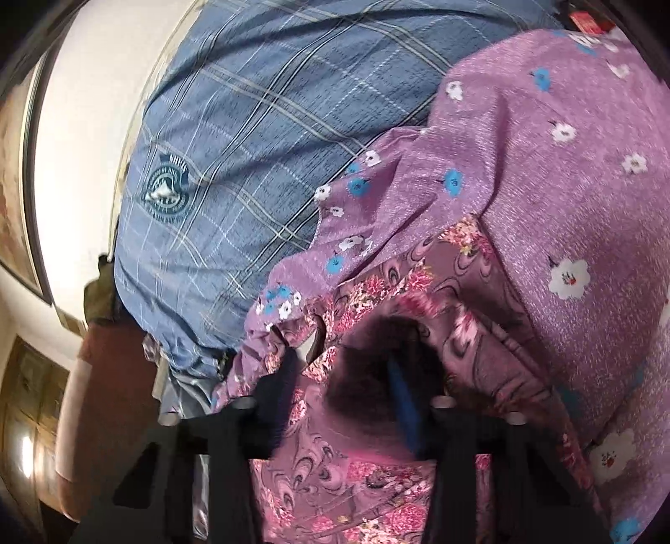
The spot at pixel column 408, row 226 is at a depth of 0.224 metres.
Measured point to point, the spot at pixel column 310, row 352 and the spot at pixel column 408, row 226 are 0.154 metres apart.
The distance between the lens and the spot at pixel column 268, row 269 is 0.388 metres.
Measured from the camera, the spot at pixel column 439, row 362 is 0.112 metres away.
